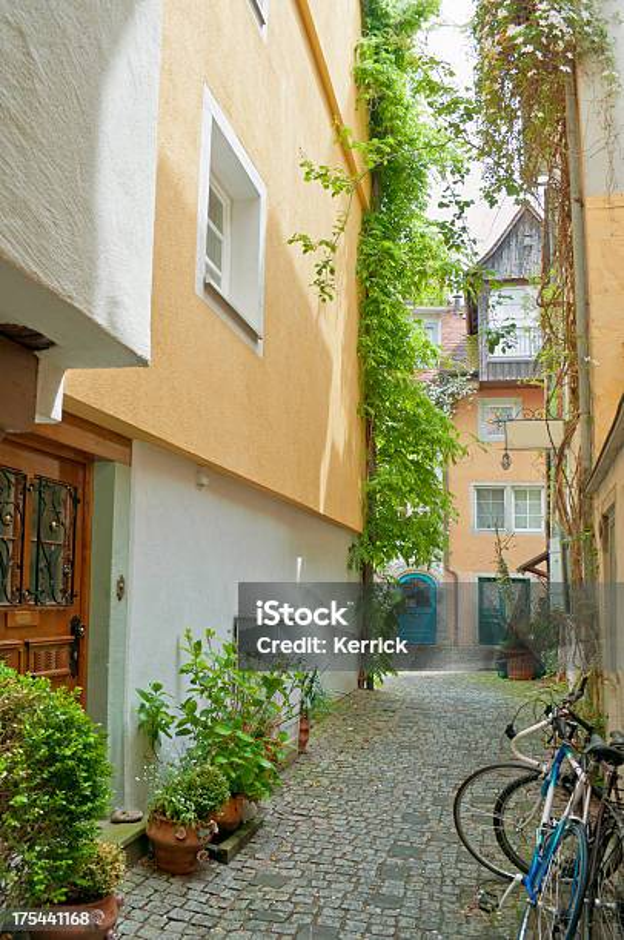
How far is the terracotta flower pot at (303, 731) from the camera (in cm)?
825.8
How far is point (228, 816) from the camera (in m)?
5.207
